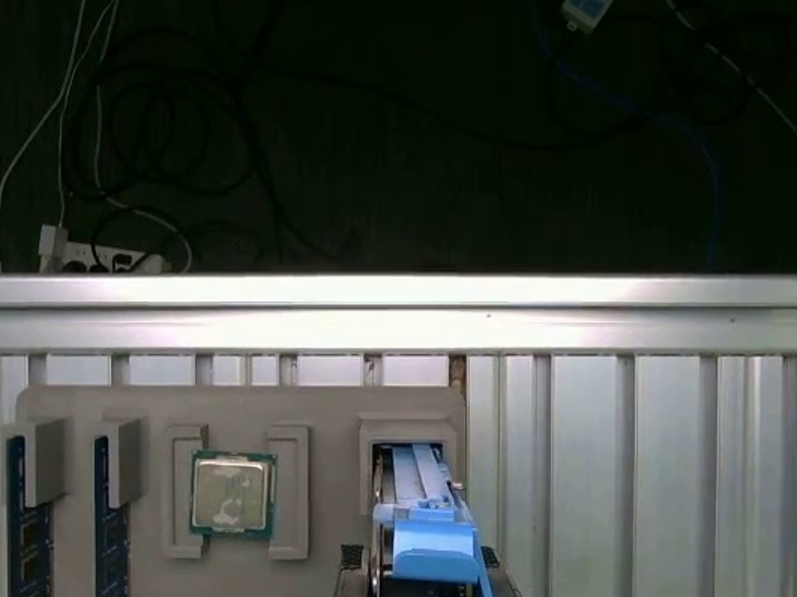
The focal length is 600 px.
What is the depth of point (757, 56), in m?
1.117
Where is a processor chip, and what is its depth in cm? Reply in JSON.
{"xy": [234, 494], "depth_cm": 25.9}
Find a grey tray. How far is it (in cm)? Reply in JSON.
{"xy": [315, 410], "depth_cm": 27.1}
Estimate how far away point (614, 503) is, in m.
0.282
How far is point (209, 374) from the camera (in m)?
0.279
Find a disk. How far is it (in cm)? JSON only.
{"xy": [422, 497], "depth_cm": 17.2}
